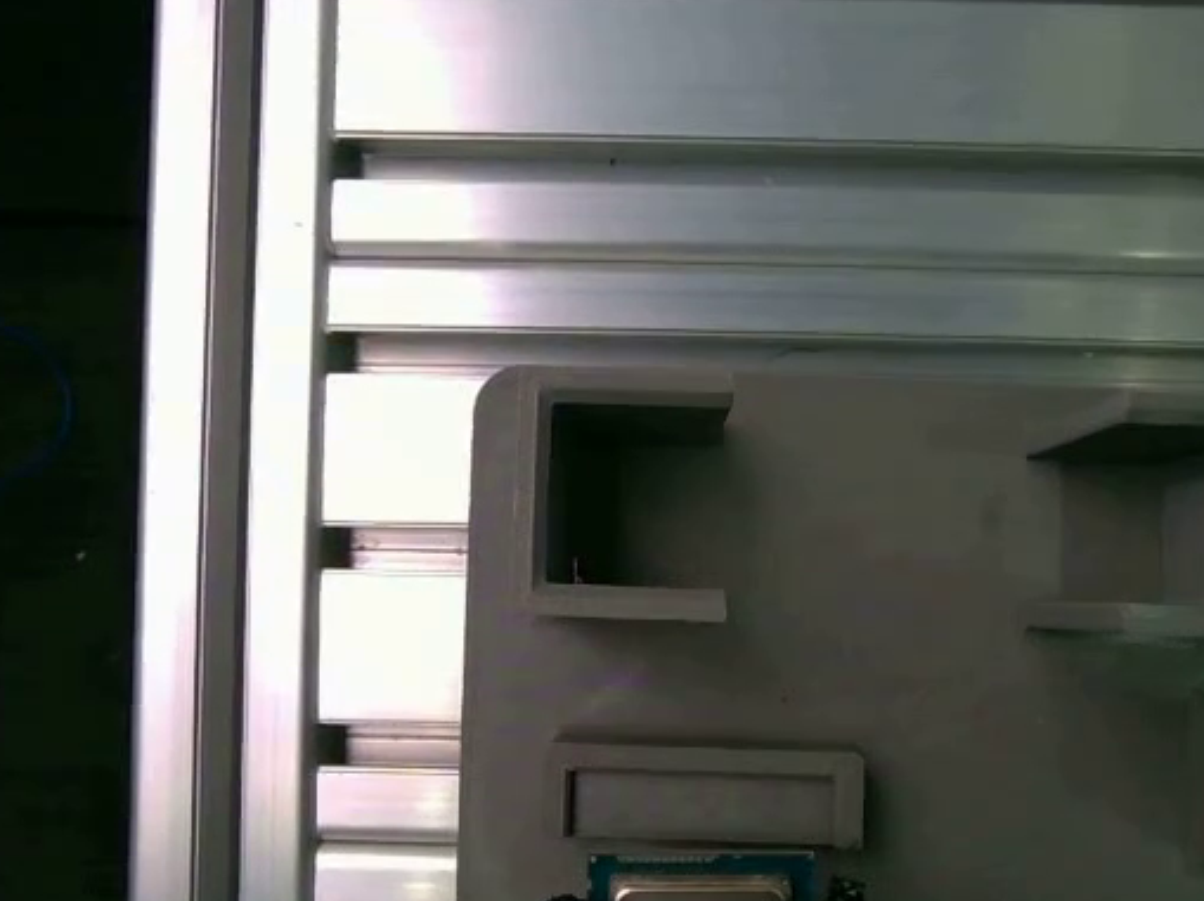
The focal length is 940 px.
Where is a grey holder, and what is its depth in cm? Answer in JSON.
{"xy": [1193, 495], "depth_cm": 17.0}
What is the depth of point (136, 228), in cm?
106.2
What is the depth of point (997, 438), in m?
0.183
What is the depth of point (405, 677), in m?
0.191
